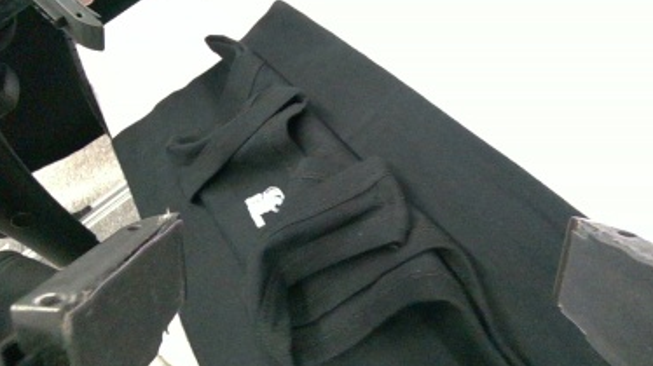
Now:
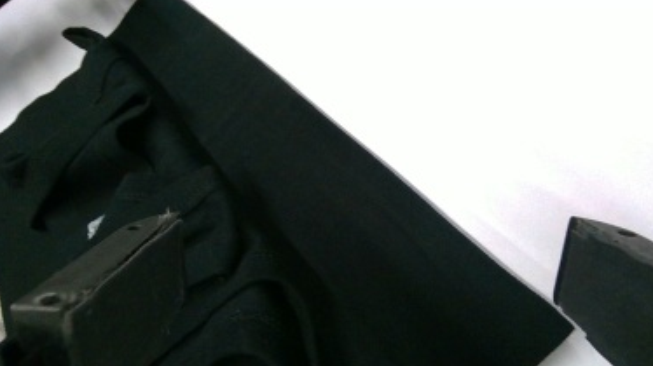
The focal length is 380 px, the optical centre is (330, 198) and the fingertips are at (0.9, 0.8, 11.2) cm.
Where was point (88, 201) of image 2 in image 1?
[241, 181]
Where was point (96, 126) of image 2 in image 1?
[265, 118]
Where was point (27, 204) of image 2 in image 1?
[191, 180]
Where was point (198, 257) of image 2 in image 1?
[372, 228]
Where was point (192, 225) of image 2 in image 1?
[367, 203]
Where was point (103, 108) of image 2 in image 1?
[265, 105]
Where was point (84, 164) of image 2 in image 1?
[251, 149]
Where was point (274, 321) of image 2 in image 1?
[452, 278]
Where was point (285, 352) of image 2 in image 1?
[468, 302]
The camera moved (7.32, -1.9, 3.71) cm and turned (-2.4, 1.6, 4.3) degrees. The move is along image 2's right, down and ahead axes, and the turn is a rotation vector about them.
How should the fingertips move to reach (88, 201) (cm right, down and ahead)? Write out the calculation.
Match in image 1: (241, 181)
Lens distortion: small
With the camera's turn undone = (241, 181) rotated by (2.4, -1.6, -4.3) degrees = (228, 172)
Parallax in x = 228 − 88 = 140 px
Pixels from centre = 228 − 330 = -102 px
Depth = (focal length × move right − pixels from centre × move ahead) ÷ parallax = (380 × 7.32 − (-102) × 3.71) ÷ 140 = (2781.6 − (-378.42)) ÷ 140 = 3160.02 ÷ 140 = 22.6 cm
Right of the camera = (x − centre x) × depth ÷ focal length = (88 − 330) × 22.6 ÷ 380 = -14.4 cm
Down from the camera = (y − centre y) × depth ÷ focal length = (201 − 198) × 22.6 ÷ 380 = 0.2 cm
Offset = (right, down, depth) − fingertips = (-14.4, 0.2, 22.6) − (0.9, 0.8, 11.2) = (-15.3, -0.6, 11.4) cm
Between the fingers? no
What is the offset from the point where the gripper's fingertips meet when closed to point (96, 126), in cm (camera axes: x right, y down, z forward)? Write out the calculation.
Match in image 1: (265, 118)
Lens distortion: small
With the camera's turn undone = (265, 118) rotated by (2.4, -1.6, -4.3) degrees = (247, 106)
Parallax in x = 247 − 96 = 151 px
Pixels from centre = 247 − 330 = -83 px
Depth = (focal length × move right − pixels from centre × move ahead) ÷ parallax = (380 × 7.32 − (-83) × 3.71) ÷ 151 = (2781.6 − (-307.93)) ÷ 151 = 3089.53 ÷ 151 = 20.5 cm
Right of the camera = (x − centre x) × depth ÷ focal length = (96 − 330) × 20.5 ÷ 380 = -12.6 cm
Down from the camera = (y − centre y) × depth ÷ focal length = (126 − 198) × 20.5 ÷ 380 = -3.9 cm
Offset = (right, down, depth) − fingertips = (-12.6, -3.9, 20.5) − (0.9, 0.8, 11.2) = (-13.5, -4.7, 9.3) cm
Between the fingers? no
